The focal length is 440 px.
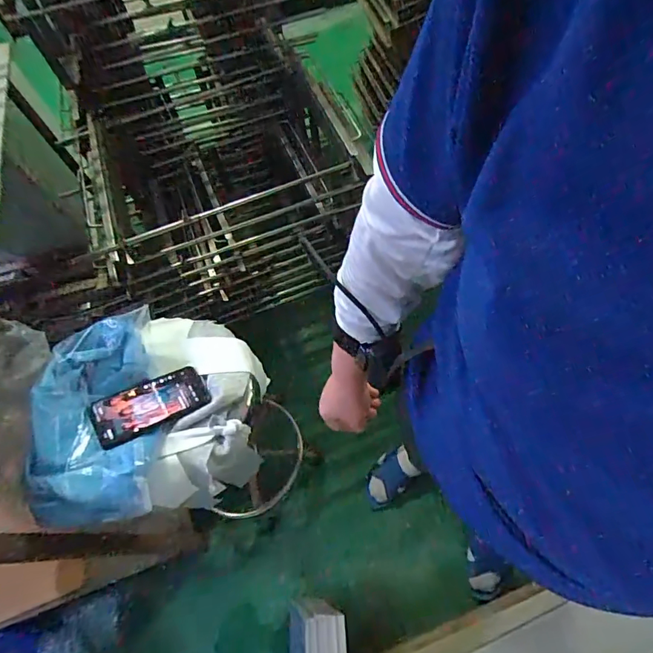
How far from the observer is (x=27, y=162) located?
3.877ft

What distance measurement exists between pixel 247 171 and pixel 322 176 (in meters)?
0.57

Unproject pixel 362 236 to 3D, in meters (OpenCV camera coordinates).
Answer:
(0.031, -0.078, 0.375)

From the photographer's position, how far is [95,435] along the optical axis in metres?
0.68

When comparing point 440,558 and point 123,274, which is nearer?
point 123,274

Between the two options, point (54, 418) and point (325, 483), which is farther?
point (325, 483)

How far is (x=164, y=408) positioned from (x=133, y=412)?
43 millimetres

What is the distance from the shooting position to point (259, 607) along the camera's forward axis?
1200 mm

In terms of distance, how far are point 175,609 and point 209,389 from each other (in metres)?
0.73

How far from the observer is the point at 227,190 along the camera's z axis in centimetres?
140.1

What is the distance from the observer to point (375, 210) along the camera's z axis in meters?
0.33

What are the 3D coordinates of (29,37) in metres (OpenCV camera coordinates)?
(-0.710, -0.696, 1.072)

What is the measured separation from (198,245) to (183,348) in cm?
33.8

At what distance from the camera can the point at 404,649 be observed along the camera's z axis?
39.05 inches

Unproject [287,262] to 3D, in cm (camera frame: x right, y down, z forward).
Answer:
(-10.2, -17.3, 118.8)

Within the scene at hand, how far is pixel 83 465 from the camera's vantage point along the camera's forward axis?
2.123 feet

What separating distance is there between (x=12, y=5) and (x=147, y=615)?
144.2cm

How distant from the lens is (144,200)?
1377mm

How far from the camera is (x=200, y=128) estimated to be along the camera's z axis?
126.9cm

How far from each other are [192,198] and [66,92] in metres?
0.42

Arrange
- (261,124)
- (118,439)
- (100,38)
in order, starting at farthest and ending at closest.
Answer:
1. (261,124)
2. (100,38)
3. (118,439)

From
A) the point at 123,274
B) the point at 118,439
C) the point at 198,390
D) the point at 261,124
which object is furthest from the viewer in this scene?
the point at 261,124

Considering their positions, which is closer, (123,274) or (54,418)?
(54,418)
